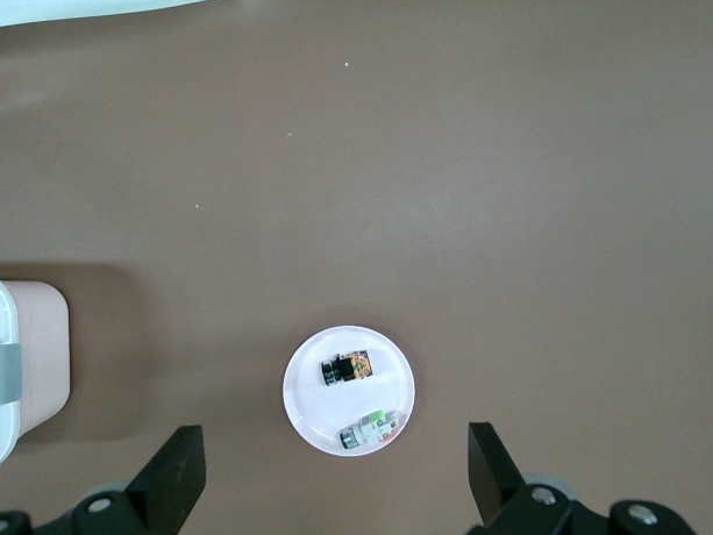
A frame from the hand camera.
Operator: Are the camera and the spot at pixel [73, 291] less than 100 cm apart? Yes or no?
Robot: yes
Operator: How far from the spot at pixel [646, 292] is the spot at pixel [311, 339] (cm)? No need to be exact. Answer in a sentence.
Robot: I get 48 cm.
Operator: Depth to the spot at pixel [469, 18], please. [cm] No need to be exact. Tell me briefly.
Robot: 63 cm.
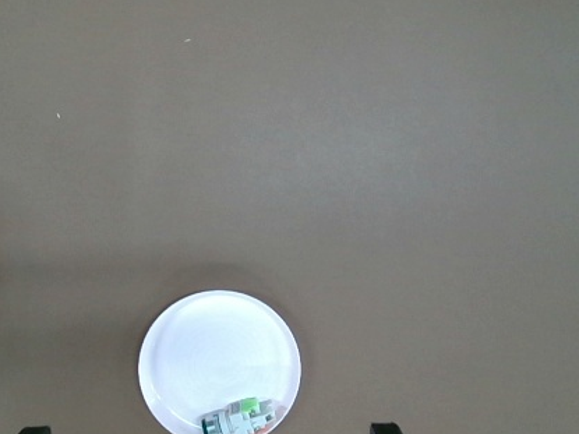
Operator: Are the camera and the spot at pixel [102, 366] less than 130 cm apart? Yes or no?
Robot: yes
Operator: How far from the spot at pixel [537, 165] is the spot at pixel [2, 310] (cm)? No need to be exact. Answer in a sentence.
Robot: I get 64 cm.
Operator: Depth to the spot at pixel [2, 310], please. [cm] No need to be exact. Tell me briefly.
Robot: 59 cm.
